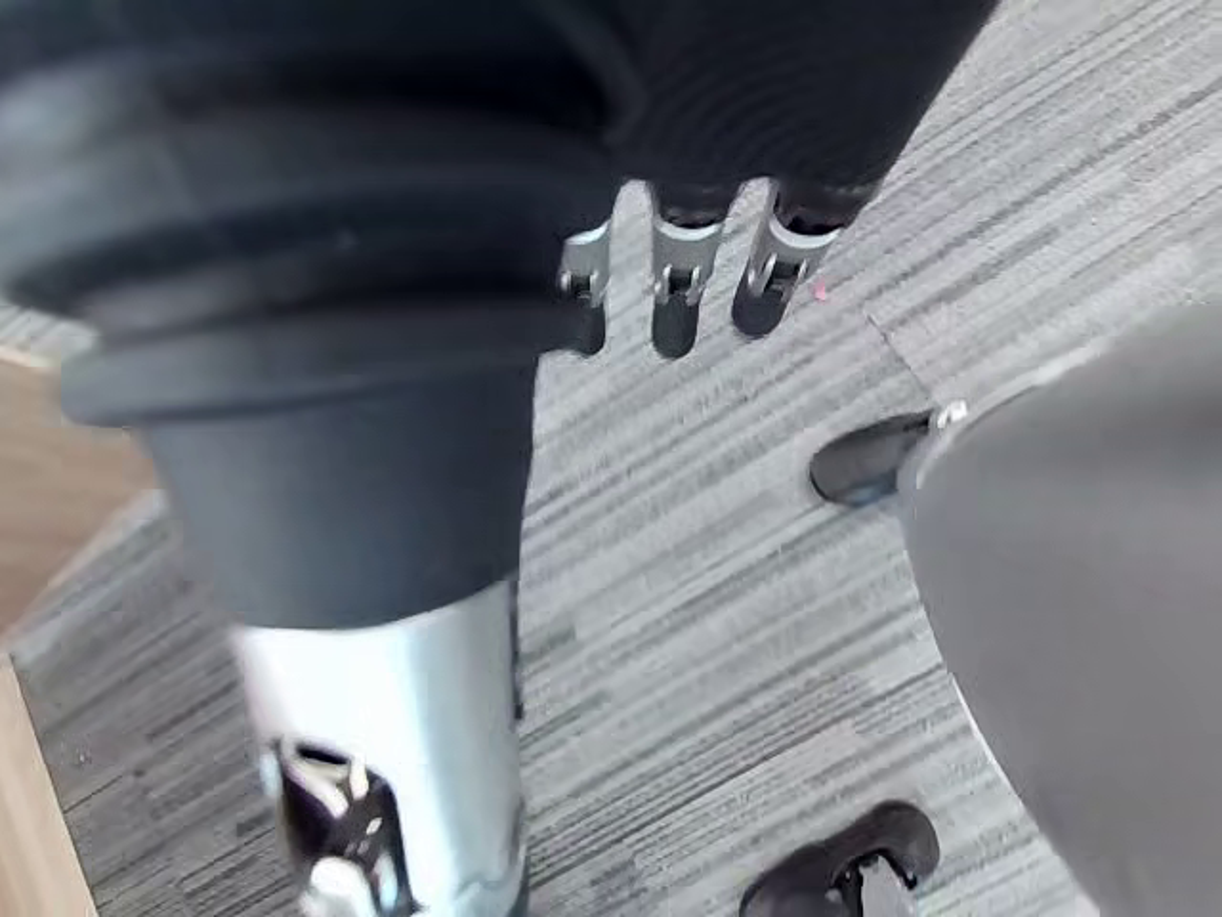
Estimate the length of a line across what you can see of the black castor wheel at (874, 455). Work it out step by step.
Real size ≈ 6.6 cm
Opposite edges: (865, 428), (889, 495)
Size in the image = √((889 − 865)² + (495 − 428)²) = 71 px
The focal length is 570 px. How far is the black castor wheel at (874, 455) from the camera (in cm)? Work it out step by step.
Depth = focal length × real size ÷ size in the image = 570 × 6.6 ÷ 71 = 53.0 cm
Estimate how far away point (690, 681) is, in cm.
56.1
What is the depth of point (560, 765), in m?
0.578
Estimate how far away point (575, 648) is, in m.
0.591
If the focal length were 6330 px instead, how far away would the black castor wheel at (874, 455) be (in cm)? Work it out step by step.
Depth = focal length × real size ÷ size in the image = 6330 × 6.6 ÷ 71 = 588.4 cm
